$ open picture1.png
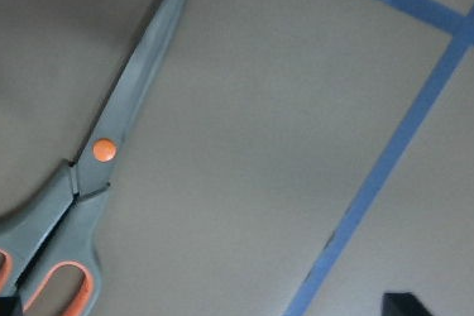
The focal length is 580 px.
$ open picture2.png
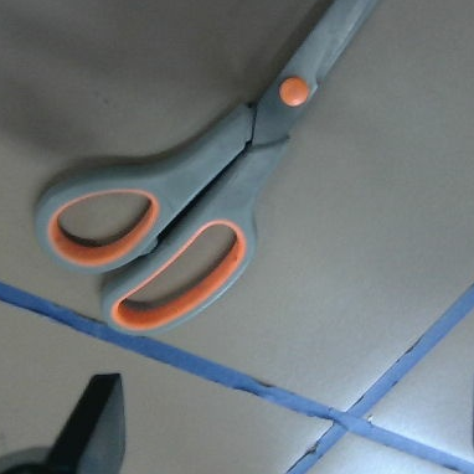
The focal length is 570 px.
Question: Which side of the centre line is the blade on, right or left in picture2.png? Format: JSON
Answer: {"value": "right"}

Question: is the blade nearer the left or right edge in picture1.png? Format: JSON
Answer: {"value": "left"}

